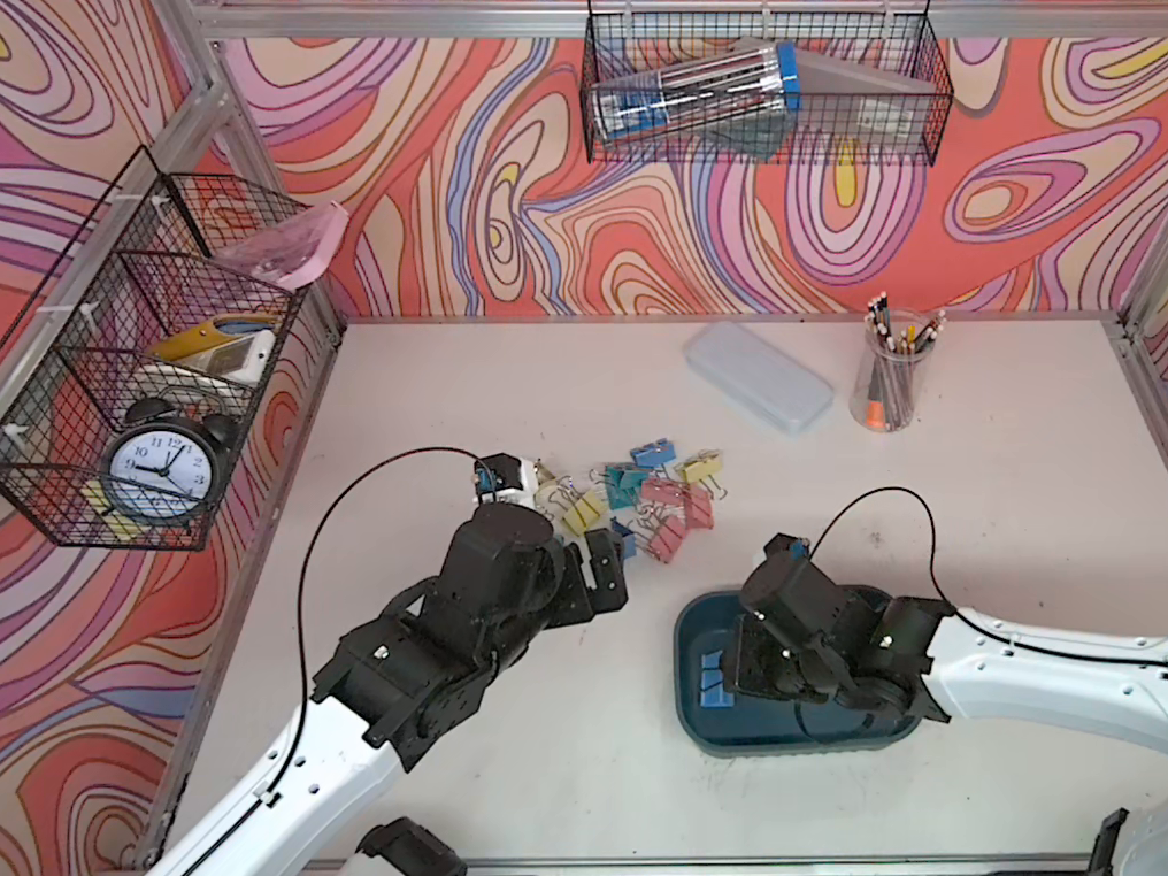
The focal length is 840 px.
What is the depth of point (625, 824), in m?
0.815
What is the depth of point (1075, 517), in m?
1.024
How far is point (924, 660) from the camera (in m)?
0.586
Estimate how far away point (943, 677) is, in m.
0.575
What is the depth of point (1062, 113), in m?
1.032
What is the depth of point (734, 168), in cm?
108.5
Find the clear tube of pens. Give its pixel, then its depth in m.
(766, 81), 0.794 m
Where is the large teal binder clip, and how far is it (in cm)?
(623, 485), 101.5 cm
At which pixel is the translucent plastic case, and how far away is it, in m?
(765, 378), 1.138 m
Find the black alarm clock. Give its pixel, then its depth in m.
(161, 469), 0.687 m
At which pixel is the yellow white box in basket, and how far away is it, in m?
(240, 347), 0.755 m
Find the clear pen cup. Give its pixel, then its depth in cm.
(898, 345), 97.4 cm
